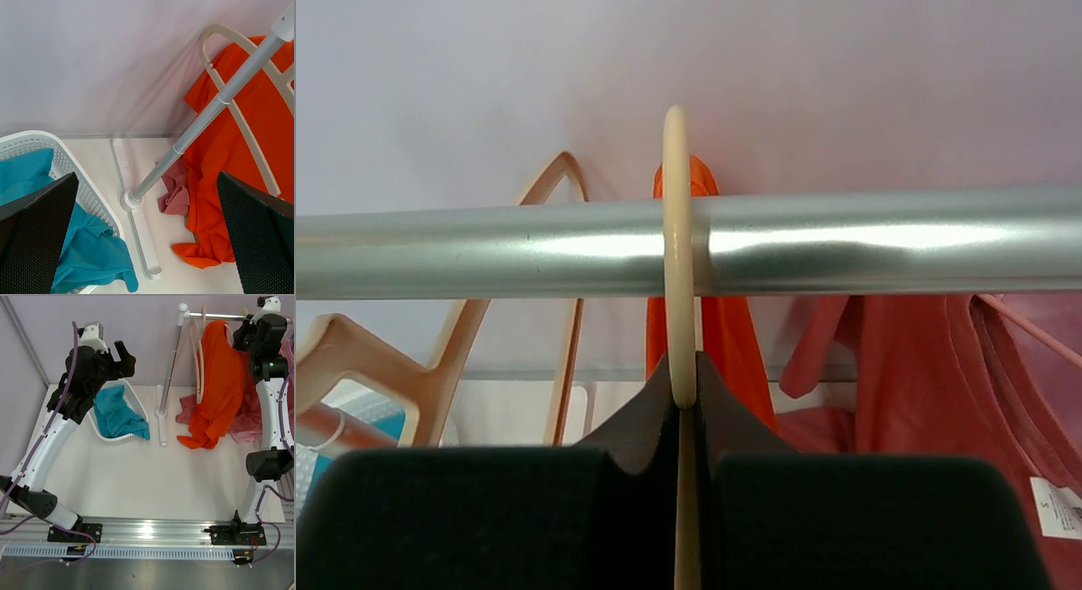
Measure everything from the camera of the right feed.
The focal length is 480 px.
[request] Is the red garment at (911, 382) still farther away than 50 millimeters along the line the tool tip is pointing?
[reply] yep
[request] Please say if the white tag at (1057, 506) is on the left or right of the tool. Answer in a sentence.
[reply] I'd say right.
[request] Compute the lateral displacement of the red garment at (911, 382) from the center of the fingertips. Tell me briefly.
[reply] Roughly 153 millimeters right.
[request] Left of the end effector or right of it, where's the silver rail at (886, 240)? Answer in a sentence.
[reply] The answer is right.
